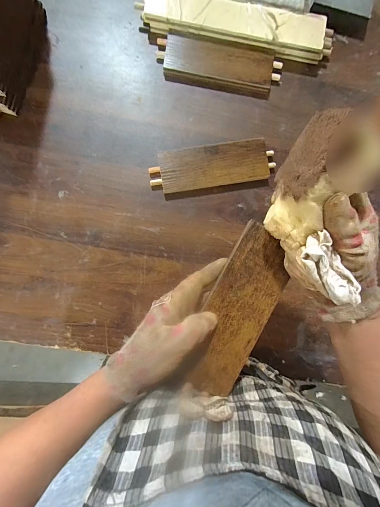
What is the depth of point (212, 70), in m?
0.407
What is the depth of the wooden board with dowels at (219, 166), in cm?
41.8
